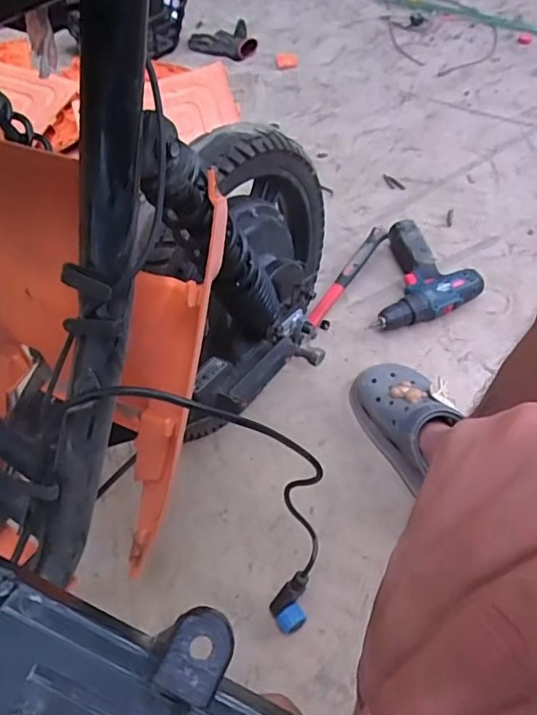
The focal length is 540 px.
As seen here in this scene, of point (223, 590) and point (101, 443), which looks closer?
point (101, 443)

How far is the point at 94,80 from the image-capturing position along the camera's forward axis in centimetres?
26.8

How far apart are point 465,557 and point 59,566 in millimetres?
346

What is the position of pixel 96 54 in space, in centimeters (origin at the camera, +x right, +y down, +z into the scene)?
(-8.3, -14.6, 26.1)

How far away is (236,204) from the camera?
59.6 centimetres

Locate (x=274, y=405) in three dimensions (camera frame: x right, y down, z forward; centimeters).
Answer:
(0.9, 7.0, 78.6)

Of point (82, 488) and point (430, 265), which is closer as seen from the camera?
point (82, 488)

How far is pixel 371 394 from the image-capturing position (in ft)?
2.410

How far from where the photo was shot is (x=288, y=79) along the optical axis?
136.5 cm

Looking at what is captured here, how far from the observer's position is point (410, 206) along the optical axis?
1.052 meters

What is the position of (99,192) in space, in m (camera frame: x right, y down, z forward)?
(-0.089, -0.087, 0.287)

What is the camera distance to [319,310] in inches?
33.93

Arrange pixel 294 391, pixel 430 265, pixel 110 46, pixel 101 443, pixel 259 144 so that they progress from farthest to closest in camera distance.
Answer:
1. pixel 430 265
2. pixel 294 391
3. pixel 259 144
4. pixel 101 443
5. pixel 110 46

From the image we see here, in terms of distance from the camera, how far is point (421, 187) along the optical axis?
109.0cm

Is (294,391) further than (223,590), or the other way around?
(294,391)

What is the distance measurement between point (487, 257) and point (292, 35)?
0.959 m

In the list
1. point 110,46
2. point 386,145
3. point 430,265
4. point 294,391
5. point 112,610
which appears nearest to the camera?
point 110,46

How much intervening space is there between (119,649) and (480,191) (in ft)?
3.660

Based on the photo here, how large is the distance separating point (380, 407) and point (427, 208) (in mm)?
505

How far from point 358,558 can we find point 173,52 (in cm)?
139.7

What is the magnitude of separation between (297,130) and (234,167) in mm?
787

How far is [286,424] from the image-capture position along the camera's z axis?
76.2 cm

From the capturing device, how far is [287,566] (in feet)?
2.151
